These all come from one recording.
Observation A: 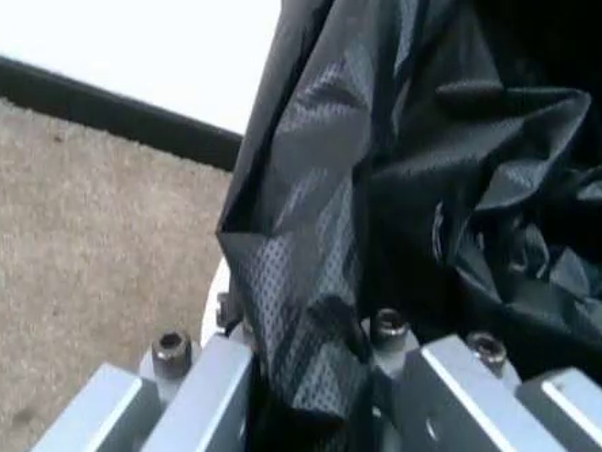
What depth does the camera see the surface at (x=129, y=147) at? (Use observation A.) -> 23.4 inches or so.
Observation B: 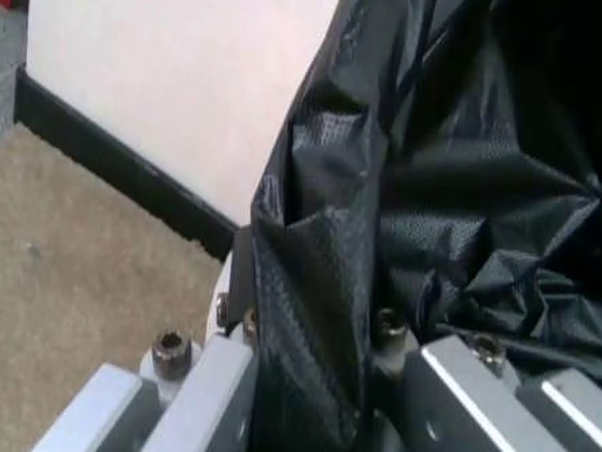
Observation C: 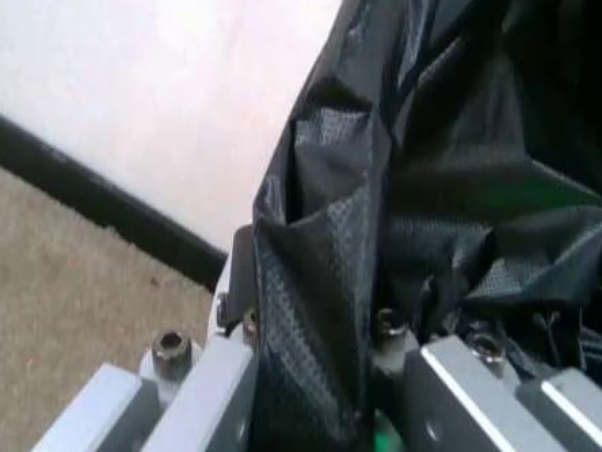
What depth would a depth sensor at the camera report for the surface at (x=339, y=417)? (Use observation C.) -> Roughly 3.6 inches from the viewpoint.
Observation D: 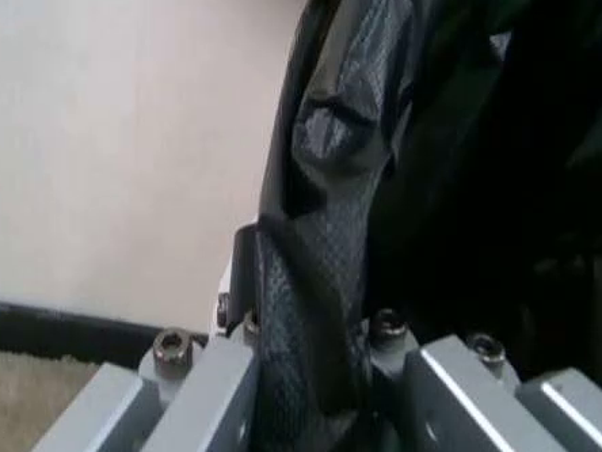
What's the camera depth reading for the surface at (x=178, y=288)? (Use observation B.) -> 20.3 inches, roughly.
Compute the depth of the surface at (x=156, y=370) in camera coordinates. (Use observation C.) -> The camera is 3.5 inches from the surface at (x=156, y=370).
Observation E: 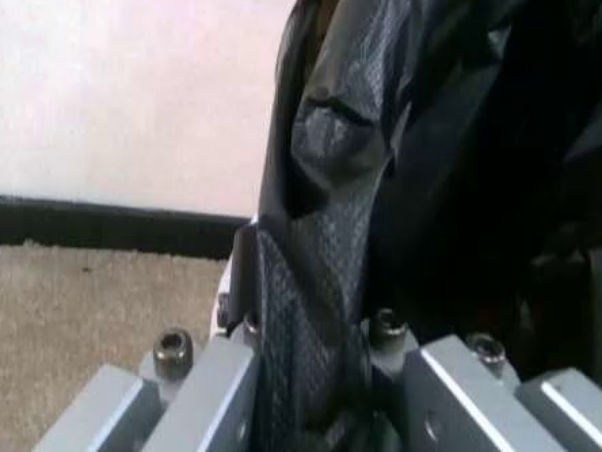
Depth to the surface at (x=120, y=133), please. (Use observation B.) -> 20.8 inches, roughly.
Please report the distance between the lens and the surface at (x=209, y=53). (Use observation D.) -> 17.7 inches or so.
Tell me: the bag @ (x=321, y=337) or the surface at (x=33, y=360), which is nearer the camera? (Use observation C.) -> The bag @ (x=321, y=337) is closer.
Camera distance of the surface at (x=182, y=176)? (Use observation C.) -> That's 20.0 inches.
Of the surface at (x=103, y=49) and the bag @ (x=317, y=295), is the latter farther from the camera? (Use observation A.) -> No
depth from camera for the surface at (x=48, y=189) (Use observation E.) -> Maybe 19.7 inches.
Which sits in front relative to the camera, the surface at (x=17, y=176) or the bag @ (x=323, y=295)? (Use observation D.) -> Looks like the bag @ (x=323, y=295).
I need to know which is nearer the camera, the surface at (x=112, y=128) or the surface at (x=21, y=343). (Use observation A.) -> That's the surface at (x=21, y=343).
